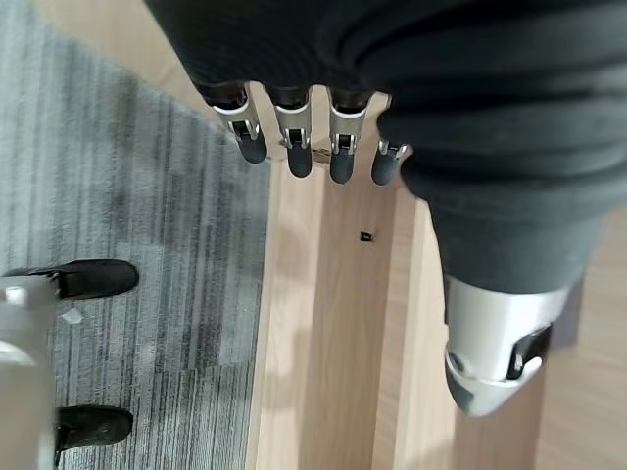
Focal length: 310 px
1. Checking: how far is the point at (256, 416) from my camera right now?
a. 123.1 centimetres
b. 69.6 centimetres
b
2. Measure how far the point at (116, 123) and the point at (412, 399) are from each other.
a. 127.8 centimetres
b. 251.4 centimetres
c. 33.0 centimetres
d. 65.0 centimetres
d
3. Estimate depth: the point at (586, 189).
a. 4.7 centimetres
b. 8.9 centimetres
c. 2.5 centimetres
a
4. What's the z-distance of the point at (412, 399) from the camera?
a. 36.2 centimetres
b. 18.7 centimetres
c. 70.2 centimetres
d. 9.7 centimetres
a
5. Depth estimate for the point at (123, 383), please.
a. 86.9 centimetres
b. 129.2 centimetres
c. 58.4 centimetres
c
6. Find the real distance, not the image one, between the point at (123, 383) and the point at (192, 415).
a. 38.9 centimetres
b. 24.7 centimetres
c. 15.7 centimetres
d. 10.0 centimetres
c
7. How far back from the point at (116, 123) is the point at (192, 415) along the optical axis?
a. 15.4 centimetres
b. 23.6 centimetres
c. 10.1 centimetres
c
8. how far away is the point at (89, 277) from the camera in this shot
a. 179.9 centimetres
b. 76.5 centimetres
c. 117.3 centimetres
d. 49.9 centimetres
d
